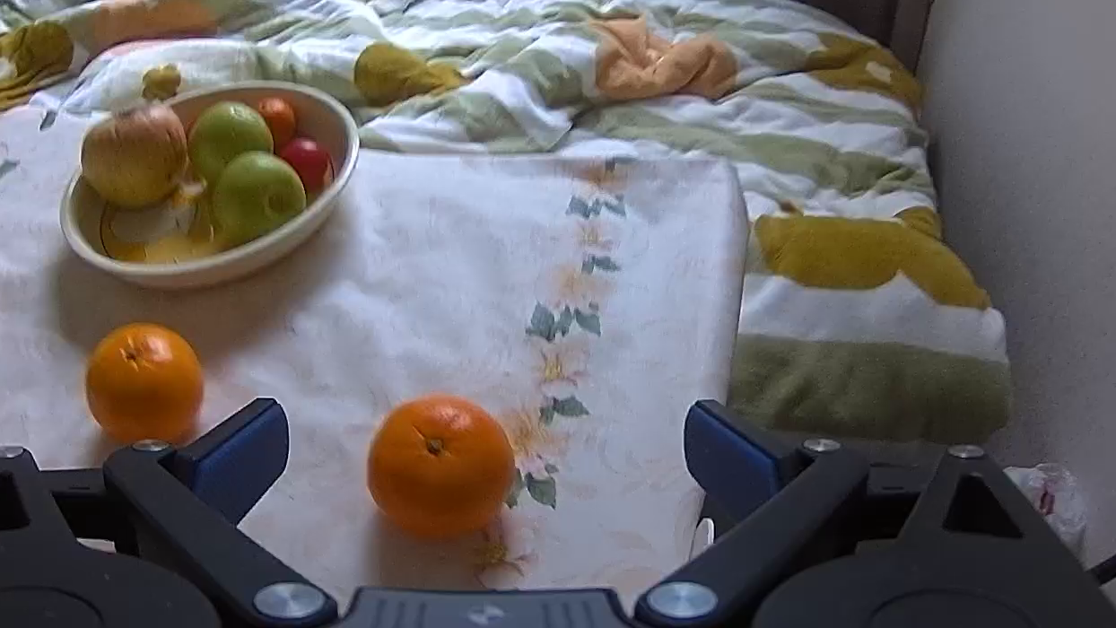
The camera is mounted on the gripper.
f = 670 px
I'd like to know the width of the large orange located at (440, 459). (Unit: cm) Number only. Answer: 5.4
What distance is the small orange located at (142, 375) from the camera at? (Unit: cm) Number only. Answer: 25.5
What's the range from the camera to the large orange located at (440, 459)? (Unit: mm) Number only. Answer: 231
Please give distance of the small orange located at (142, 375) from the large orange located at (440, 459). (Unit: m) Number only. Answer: 0.134
